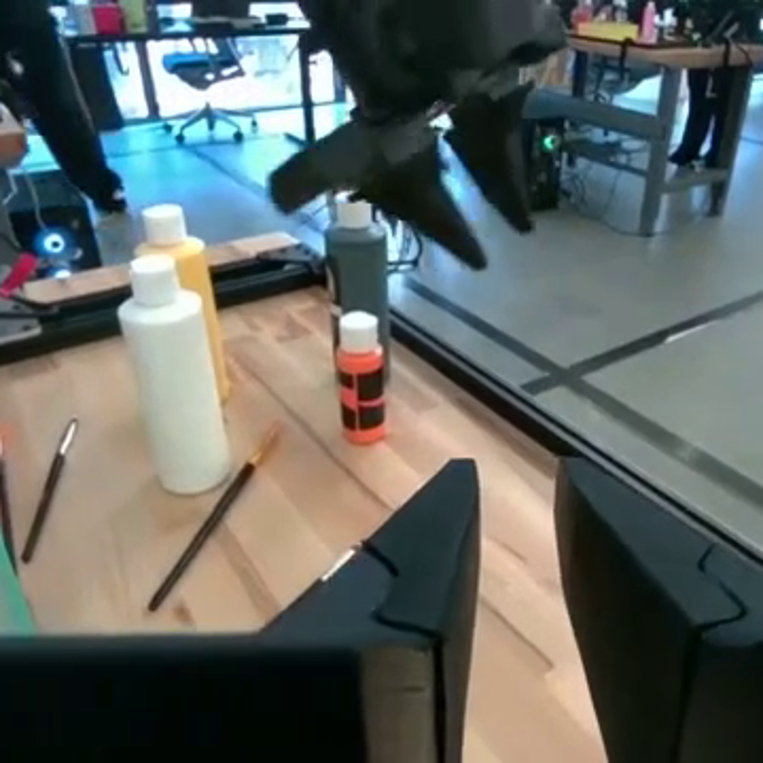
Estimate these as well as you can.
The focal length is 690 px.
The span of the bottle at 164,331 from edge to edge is 4.4 centimetres.
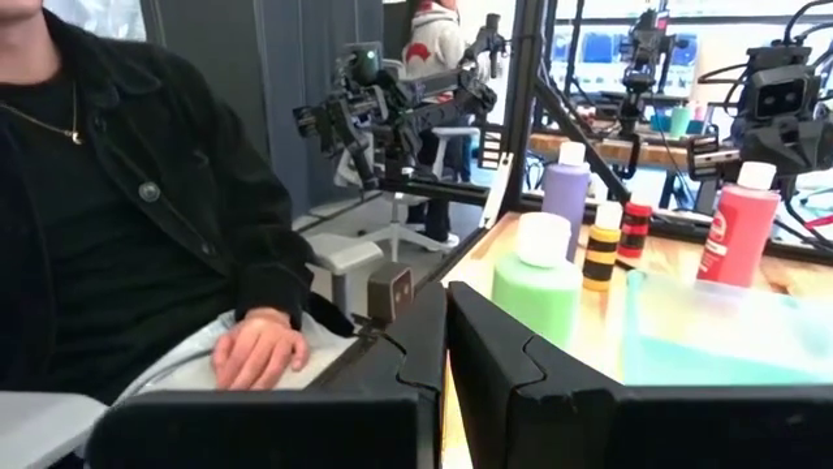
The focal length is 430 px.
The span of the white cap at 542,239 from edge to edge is 2.8 centimetres.
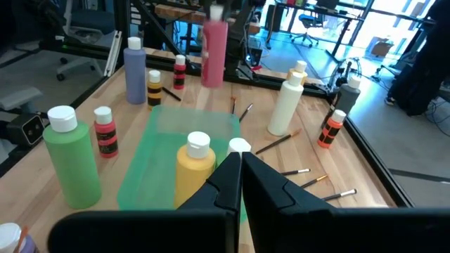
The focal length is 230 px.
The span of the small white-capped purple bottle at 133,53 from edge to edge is 4.6 centimetres.
